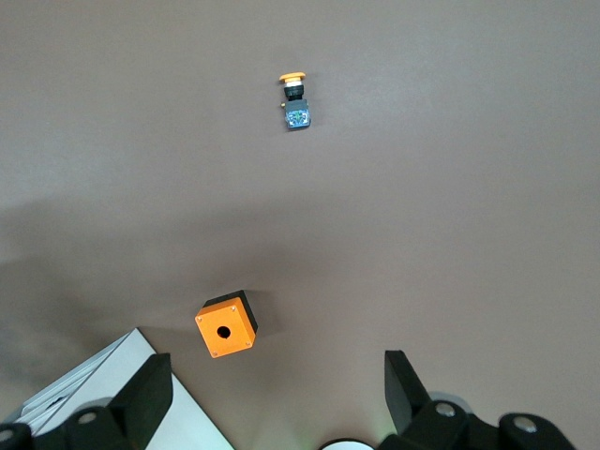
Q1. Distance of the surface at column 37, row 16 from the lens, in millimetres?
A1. 538 mm

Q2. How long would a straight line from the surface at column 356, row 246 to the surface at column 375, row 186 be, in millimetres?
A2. 103 mm

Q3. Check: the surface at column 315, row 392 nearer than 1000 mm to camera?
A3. yes

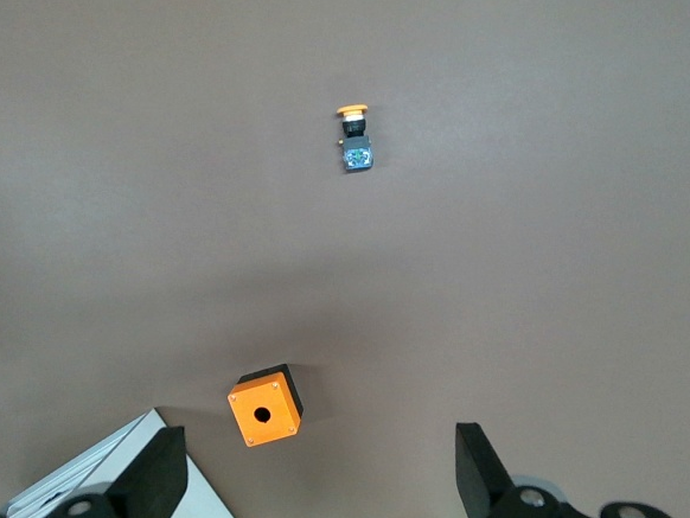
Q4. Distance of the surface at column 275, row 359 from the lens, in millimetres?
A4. 646 mm

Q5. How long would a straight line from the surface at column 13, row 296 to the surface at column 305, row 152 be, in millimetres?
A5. 466 mm

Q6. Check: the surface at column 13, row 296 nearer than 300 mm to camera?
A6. no

